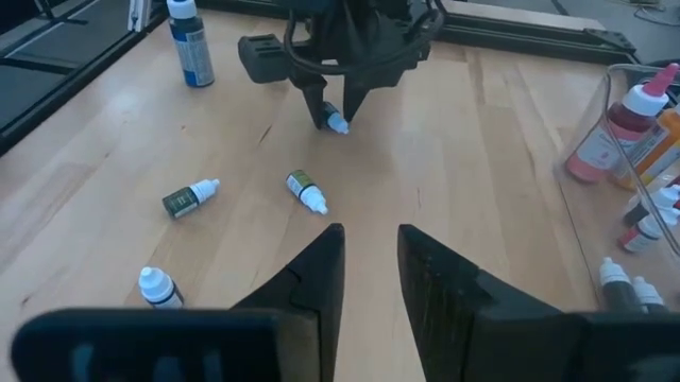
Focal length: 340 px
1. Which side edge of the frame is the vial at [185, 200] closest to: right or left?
left
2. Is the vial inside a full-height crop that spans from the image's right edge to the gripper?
no
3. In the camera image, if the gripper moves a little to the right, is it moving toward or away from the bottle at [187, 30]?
away from
